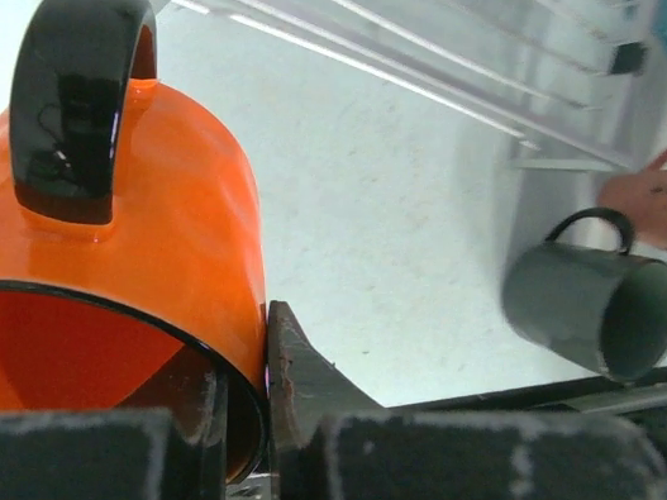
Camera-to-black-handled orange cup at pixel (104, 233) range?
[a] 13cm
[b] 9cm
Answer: [b]
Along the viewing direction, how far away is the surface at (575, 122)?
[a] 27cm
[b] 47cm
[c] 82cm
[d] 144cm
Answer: [b]
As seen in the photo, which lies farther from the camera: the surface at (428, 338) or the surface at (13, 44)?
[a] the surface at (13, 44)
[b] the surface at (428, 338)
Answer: [b]
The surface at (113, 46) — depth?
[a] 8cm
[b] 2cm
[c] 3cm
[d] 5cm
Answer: [a]
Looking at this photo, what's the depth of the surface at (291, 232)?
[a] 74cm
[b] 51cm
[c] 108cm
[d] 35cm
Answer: [d]
